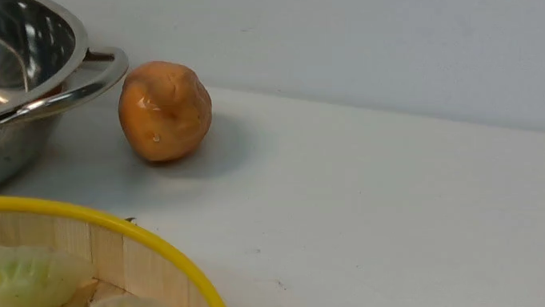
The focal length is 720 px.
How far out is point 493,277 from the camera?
0.403m

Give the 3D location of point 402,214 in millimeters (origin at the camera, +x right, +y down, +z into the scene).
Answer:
(82, 39, 456)

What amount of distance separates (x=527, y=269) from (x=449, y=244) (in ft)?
0.151

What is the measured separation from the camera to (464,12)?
21.19 inches

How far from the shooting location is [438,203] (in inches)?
18.50

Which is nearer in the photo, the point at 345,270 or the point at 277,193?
the point at 345,270

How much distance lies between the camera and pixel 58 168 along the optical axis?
48.6cm

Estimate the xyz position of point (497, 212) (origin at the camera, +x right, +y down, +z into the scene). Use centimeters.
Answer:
(14.4, 3.8, 46.3)

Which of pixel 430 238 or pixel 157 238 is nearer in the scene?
pixel 157 238

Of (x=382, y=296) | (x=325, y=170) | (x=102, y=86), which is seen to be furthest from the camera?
(x=325, y=170)

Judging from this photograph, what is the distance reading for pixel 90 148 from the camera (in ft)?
1.683

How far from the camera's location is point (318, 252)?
41.8cm

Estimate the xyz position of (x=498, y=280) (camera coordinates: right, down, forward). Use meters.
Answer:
(0.126, 0.071, 0.401)

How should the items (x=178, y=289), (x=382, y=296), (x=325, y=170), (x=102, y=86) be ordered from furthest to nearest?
(x=325, y=170) → (x=102, y=86) → (x=382, y=296) → (x=178, y=289)

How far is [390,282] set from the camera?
396 mm

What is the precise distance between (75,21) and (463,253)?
0.958ft

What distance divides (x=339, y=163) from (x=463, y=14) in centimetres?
14.8

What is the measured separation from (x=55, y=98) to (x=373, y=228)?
7.90 inches

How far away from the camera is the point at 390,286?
39.3 cm

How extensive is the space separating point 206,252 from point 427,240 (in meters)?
0.133

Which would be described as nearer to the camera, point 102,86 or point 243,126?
point 102,86

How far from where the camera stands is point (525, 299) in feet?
1.273

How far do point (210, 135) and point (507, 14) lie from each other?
0.770 feet
